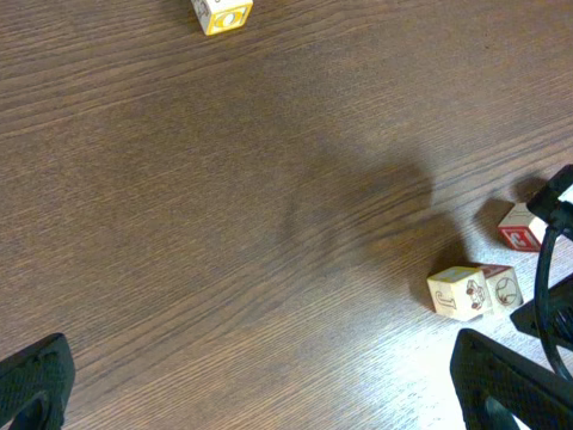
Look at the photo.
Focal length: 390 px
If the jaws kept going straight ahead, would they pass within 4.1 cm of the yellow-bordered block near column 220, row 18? no
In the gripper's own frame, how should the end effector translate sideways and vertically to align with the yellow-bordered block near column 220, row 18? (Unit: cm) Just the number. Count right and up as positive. -2.9, 7.7
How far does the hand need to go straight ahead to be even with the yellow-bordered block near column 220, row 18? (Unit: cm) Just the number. 21.6
